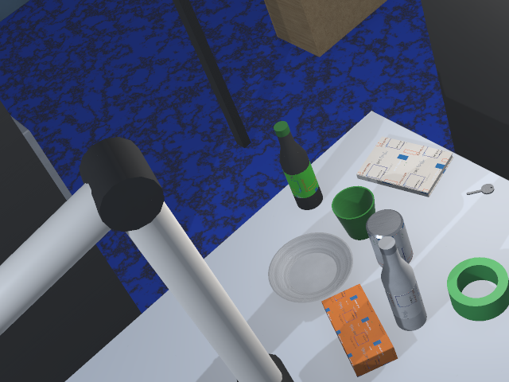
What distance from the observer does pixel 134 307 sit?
2.964 metres

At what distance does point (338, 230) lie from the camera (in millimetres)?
2055

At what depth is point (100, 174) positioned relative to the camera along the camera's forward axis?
1.259 meters

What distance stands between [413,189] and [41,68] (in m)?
2.586

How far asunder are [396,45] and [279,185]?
0.753m

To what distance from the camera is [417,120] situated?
331.4 cm

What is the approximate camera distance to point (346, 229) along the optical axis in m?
2.003

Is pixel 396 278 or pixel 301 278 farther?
pixel 301 278

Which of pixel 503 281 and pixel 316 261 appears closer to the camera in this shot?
pixel 503 281

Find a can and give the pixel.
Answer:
(389, 228)

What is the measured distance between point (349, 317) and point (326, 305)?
58mm

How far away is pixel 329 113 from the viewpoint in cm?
347.5

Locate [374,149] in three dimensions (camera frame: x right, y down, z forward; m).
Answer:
(0.268, -0.093, 2.163)

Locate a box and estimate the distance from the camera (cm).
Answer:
(359, 330), 181.8 cm

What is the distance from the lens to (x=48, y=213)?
2.601m

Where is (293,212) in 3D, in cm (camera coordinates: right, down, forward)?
(8.7, 4.8, 212.8)

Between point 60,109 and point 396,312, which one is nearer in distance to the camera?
point 396,312

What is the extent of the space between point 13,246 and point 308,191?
91.5cm

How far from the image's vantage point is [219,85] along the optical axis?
327.8 cm
